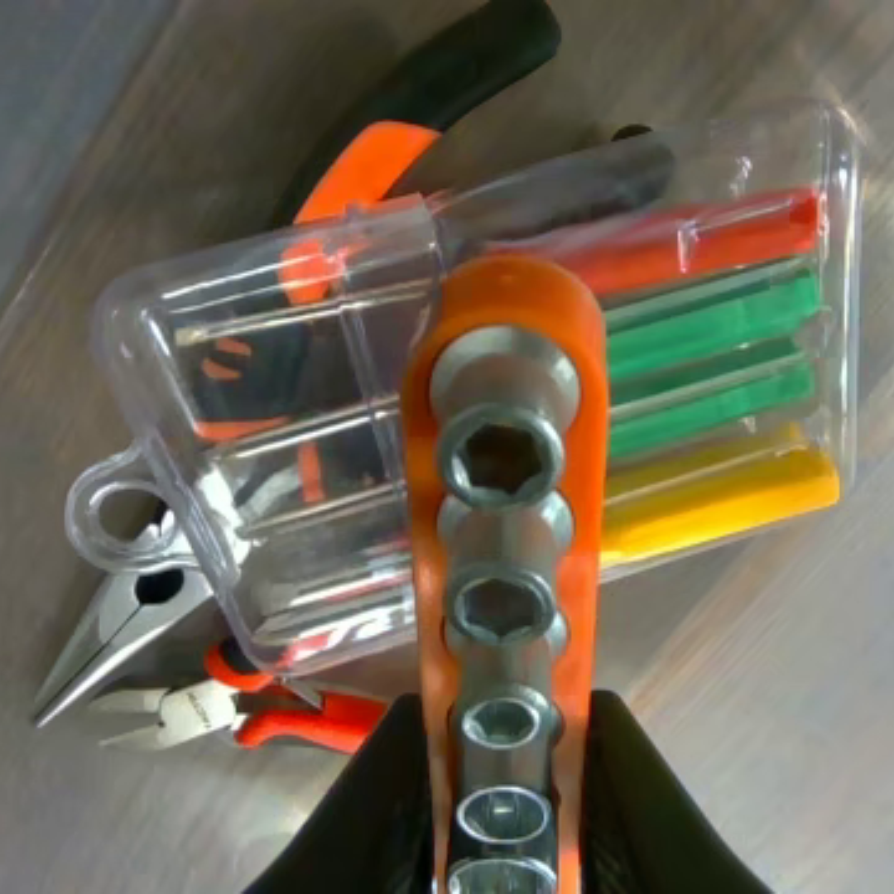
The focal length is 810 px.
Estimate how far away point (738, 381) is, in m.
0.137
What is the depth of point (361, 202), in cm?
12.0
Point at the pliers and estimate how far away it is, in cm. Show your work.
Position in the image: (271, 708)
Opposite edges: (108, 693), (368, 699)
Size in the image = √((368 − 108)² + (699 − 693)²) = 260 px
Physical size ≈ 5.4 cm
Depth = focal length × physical size / size in the image = 810 × 5.4 / 260 = 16.8 cm
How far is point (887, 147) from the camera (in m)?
0.162
